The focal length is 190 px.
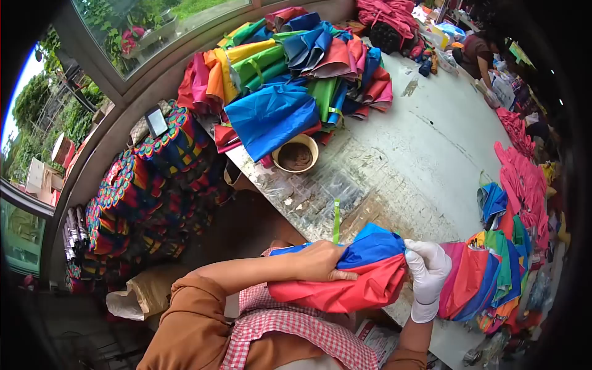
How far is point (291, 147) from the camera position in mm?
621

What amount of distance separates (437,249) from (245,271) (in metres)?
0.320

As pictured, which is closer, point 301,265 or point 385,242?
point 385,242

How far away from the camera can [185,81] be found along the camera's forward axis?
1.908ft

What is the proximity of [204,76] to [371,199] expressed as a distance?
751 mm

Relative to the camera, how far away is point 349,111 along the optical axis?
0.705 metres

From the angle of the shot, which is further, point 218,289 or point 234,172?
point 234,172

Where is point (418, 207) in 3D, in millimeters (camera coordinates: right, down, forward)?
(469, 62, 574)

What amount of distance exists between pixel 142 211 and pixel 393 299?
0.976 m

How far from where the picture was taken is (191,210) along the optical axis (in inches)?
38.89

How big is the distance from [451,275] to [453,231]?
17.5 centimetres

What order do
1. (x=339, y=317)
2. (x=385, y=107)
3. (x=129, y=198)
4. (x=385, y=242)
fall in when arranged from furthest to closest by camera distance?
(x=385, y=107) > (x=129, y=198) > (x=339, y=317) > (x=385, y=242)

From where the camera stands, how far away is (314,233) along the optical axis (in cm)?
57.2

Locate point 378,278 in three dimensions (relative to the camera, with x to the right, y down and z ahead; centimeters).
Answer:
(12.4, 12.4, 22.4)

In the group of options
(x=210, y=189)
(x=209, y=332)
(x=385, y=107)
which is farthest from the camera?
(x=210, y=189)

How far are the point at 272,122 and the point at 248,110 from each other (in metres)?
0.092

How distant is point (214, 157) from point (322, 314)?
80.6 centimetres

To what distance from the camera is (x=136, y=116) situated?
0.555 metres

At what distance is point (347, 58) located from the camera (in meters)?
0.547

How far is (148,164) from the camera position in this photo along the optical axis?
0.590 meters

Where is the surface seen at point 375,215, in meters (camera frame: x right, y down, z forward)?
(0.283, 0.082, 0.579)

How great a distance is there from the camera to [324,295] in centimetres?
29.1
